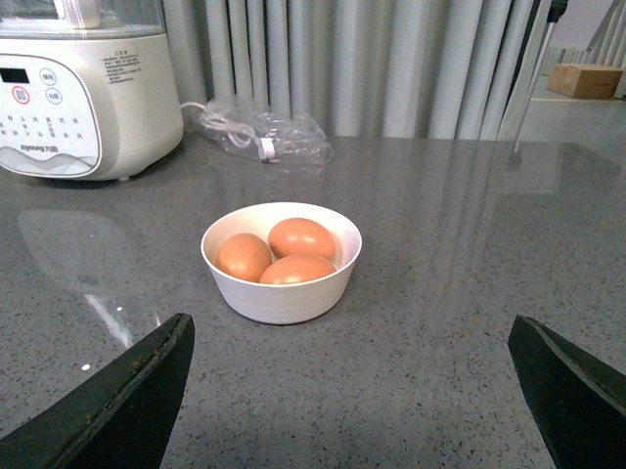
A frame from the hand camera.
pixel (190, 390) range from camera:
0.231 metres
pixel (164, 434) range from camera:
0.086 metres
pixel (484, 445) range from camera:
0.202 metres
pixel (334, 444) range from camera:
0.203 metres
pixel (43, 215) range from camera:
0.429 metres
